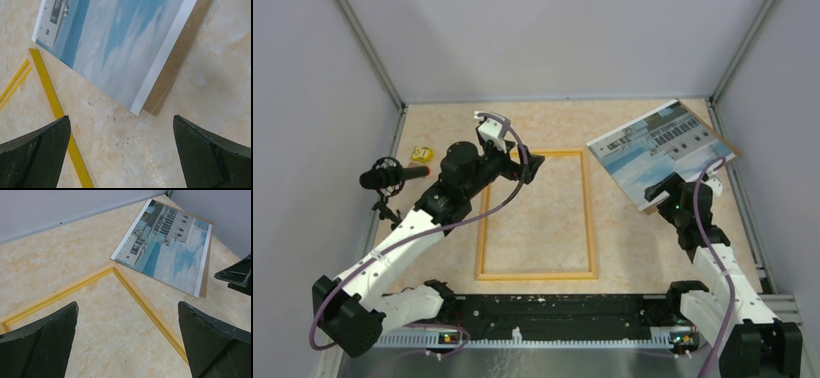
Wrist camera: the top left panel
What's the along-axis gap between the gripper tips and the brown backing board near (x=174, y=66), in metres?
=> 0.078 metres
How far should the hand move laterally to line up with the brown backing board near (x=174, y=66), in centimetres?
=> right by 6.2 centimetres
